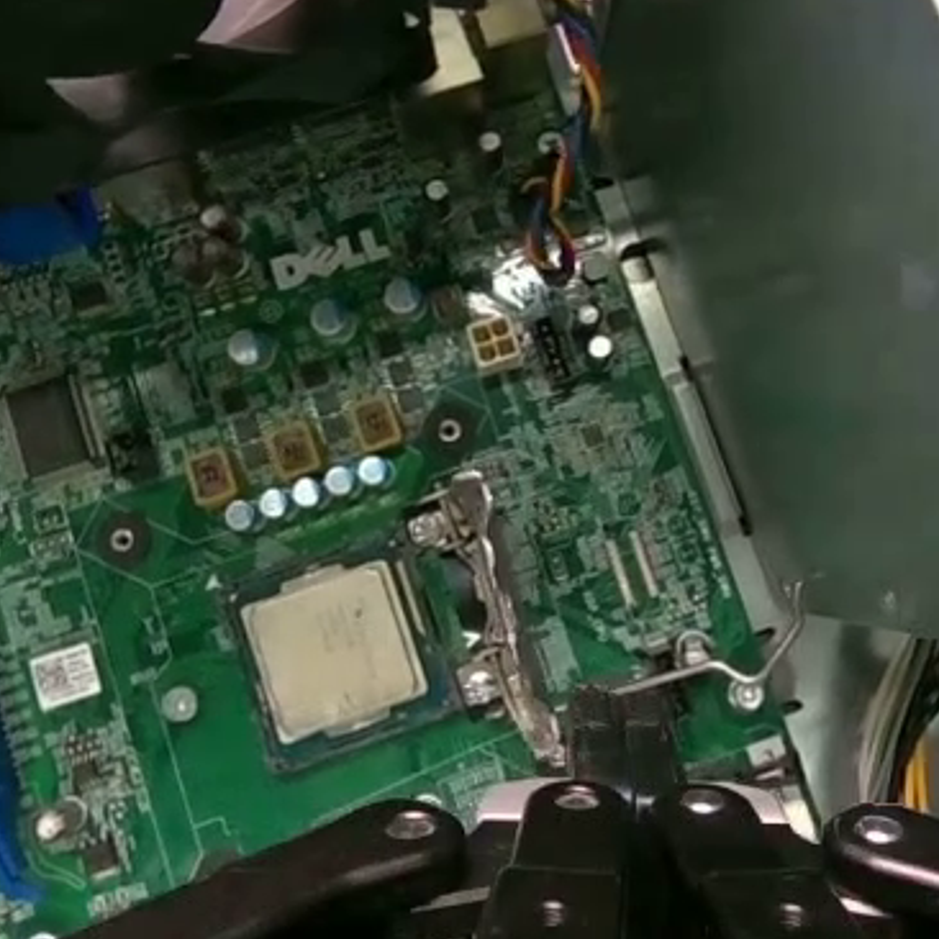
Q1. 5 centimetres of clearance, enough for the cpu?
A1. Yes.

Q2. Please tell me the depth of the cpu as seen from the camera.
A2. 21.5 centimetres.

